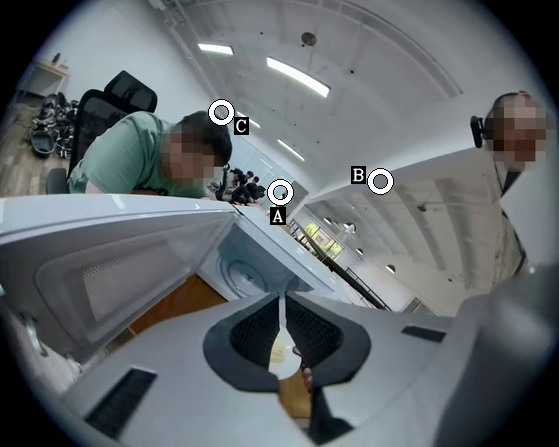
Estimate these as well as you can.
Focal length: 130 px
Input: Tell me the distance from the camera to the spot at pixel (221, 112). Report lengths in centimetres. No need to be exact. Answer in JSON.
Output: {"estimate_cm": 427}
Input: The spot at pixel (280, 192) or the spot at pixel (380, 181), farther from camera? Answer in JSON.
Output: {"estimate": "spot at pixel (280, 192)"}
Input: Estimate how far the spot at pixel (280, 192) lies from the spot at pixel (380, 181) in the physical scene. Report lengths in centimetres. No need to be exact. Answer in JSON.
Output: {"estimate_cm": 428}
